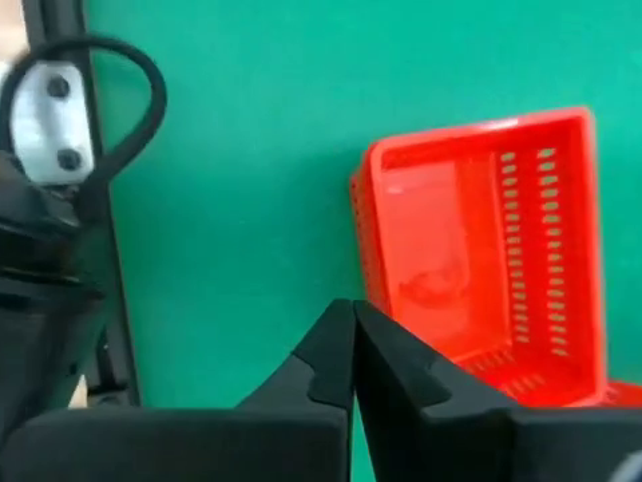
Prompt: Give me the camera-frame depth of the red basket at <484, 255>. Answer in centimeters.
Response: ~27.8 cm

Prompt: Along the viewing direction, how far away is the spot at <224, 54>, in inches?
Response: ~8.9 in

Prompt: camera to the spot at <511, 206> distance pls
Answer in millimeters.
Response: ~269 mm

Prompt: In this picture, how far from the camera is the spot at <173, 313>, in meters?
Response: ~0.239 m

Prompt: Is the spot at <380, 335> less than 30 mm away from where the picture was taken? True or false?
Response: false

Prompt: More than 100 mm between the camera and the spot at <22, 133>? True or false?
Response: true

